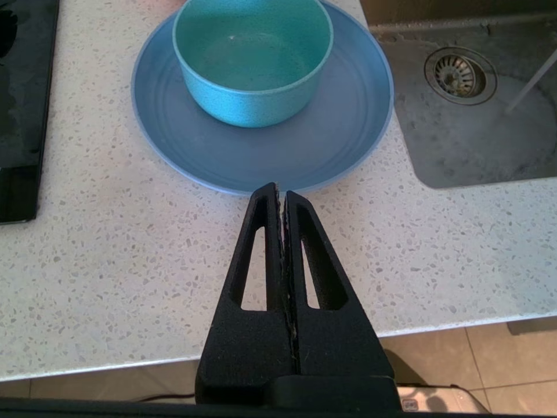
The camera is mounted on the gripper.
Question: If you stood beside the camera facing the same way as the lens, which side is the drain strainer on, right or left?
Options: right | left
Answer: right

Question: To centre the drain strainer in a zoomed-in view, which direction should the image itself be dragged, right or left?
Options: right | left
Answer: left

